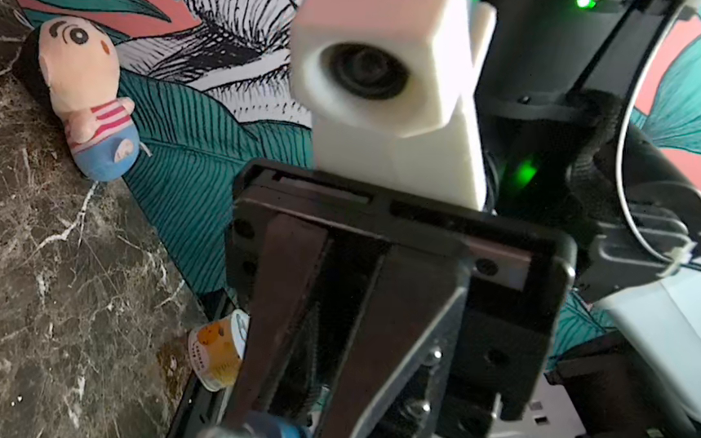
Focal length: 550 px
Input: Find the real distance, not the image one, between the spot at pixel <370, 259> and the spot at pixel <74, 134>.
A) 45.3in B) 18.1in C) 28.6in D) 71.7in
Output: B) 18.1in
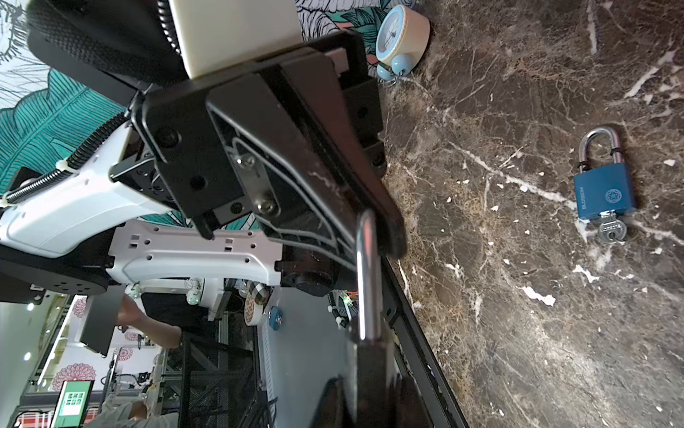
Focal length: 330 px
Input: Find the real distance, not the image one, between the spot at pixel <423, 121> and the spot at pixel <324, 96>.
A) 15.7in B) 30.7in C) 8.1in D) 59.9in
Output: A) 15.7in
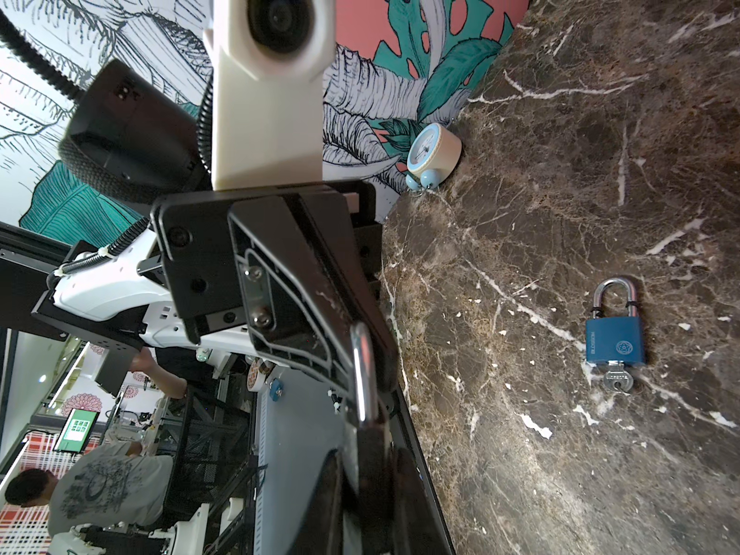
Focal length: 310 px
Input: Find the real distance, not the image one, between the spot at pixel <433, 314> and the spot at pixel <264, 405>.
A) 11.3in B) 53.3in C) 5.2in D) 24.5in
Output: D) 24.5in
